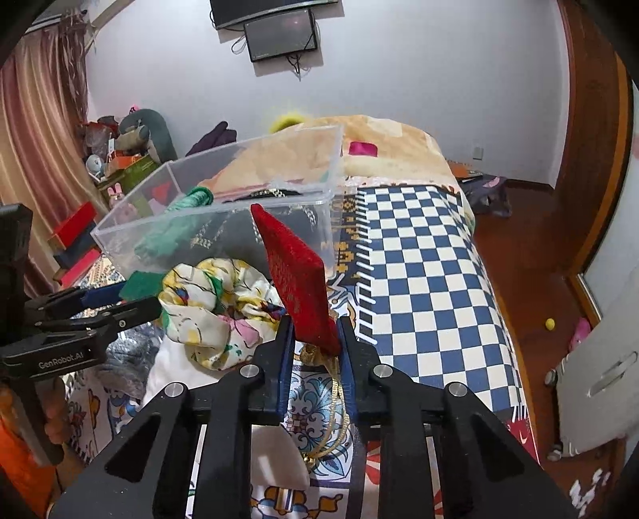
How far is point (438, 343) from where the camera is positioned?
133 millimetres

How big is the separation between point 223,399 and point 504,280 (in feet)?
3.996

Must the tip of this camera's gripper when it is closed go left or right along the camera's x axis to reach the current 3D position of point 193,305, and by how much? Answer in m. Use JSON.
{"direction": "left", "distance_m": 0.063}

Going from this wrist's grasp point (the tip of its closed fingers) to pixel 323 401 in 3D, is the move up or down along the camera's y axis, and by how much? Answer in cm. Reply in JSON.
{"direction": "down", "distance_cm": 4.1}

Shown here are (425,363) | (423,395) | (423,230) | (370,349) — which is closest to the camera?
(423,395)

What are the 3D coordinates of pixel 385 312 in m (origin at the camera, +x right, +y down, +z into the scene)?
(0.049, 0.032, 0.158)

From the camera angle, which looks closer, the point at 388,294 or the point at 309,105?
the point at 388,294

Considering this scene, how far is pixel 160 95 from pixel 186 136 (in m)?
0.411

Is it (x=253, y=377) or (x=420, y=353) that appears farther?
(x=420, y=353)

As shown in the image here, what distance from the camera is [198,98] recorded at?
4.117 feet

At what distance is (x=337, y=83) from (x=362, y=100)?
18.3 centimetres

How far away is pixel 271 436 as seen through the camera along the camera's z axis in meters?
0.097

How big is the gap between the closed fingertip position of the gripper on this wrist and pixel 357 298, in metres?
0.053

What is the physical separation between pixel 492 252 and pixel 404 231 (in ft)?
3.782

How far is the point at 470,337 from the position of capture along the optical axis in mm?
129

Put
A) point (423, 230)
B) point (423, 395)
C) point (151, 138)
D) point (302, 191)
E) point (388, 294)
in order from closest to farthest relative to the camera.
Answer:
point (423, 395) < point (388, 294) < point (423, 230) < point (302, 191) < point (151, 138)

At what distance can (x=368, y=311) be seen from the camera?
0.161m

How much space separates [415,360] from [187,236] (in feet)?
0.585

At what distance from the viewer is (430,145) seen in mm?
656

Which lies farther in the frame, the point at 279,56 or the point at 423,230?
the point at 279,56

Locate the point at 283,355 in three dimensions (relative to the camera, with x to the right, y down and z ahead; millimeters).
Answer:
(-11, 34, 87)

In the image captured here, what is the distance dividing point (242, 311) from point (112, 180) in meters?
1.758

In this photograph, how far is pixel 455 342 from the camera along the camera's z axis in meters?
0.131

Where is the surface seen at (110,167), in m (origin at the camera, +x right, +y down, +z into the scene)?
(-1.316, -0.638, 1.111)

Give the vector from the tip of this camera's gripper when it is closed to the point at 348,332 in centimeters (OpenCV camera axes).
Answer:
(1.5, -0.8, -2.8)

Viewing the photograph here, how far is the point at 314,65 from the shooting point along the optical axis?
1.101 m

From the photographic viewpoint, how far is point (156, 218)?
16.1 centimetres
